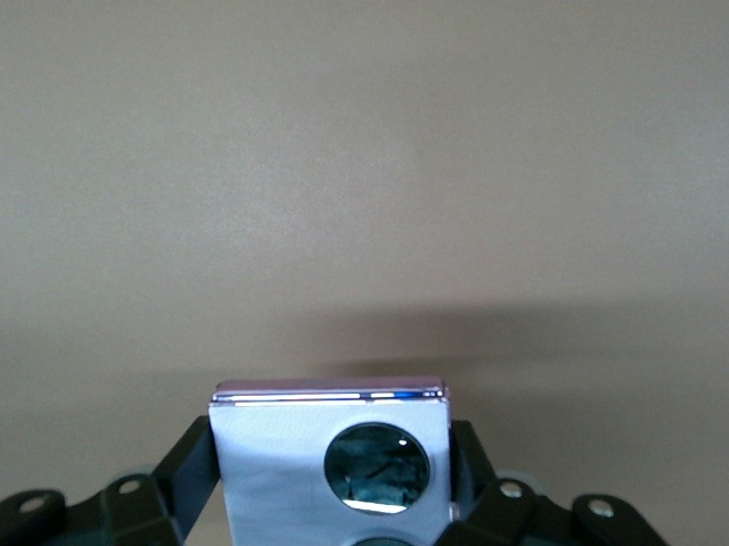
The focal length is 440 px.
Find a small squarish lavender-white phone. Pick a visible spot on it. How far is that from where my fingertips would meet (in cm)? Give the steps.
Where the fingertips would meet: at (338, 435), depth ≈ 16.4 cm
Small squarish lavender-white phone: at (332, 461), depth ≈ 13.9 cm
Forward = object depth - fingertip depth = 13.9 - 16.4 = -2.5 cm
Right of the fingertips ≈ 0.0 cm
Down from the fingertips ≈ -0.1 cm
Straight-line distance = sqrt(forward^2 + right^2 + down^2) = sqrt((-2.5)^2 + 0.0^2 + (-0.1)^2) = 2.5 cm
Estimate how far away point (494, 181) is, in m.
0.236
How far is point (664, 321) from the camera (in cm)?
23.8
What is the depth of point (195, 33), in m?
0.236
